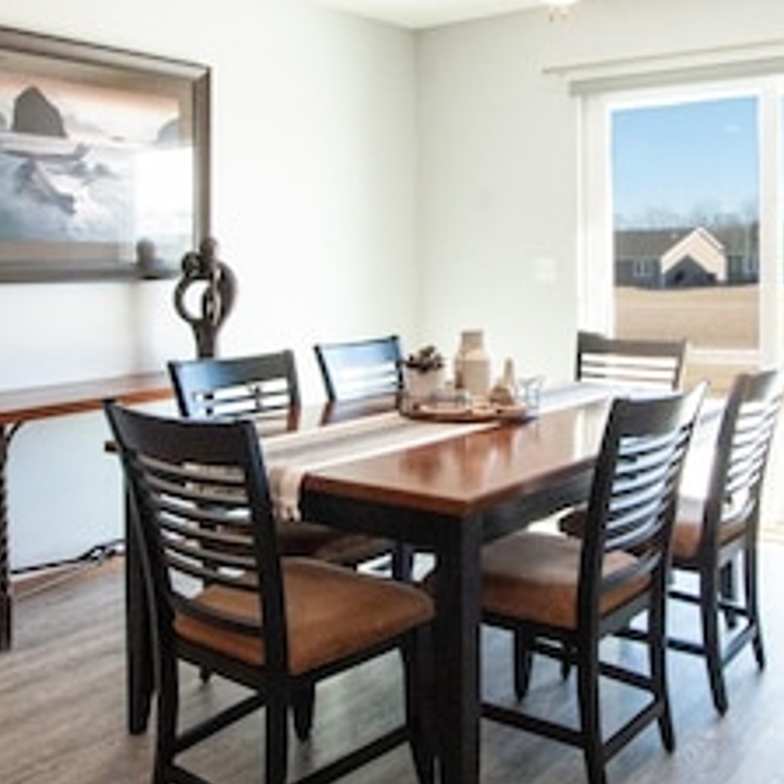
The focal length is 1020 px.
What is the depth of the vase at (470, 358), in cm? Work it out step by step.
Opposite edges: (471, 327), (473, 397)
Physical span ≈ 21.0 cm
Apparent span = √((473 - 471)² + (397 - 327)²) = 70 px
Distance from the camera = focal length × physical span / apparent span = 1020 × 21.0 / 70 = 306.0 cm
